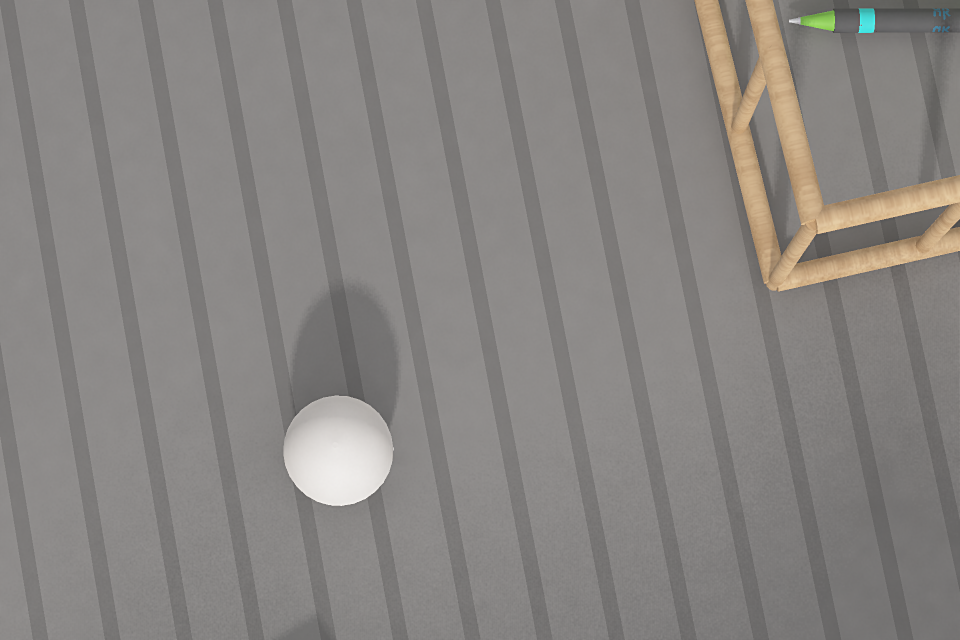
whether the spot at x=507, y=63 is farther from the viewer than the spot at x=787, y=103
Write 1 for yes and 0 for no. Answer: 1
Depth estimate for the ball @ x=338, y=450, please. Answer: That's 0.811 meters.
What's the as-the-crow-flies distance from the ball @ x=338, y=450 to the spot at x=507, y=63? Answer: Straight line: 0.147 meters.
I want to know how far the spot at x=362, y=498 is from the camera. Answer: It's about 0.824 meters away.
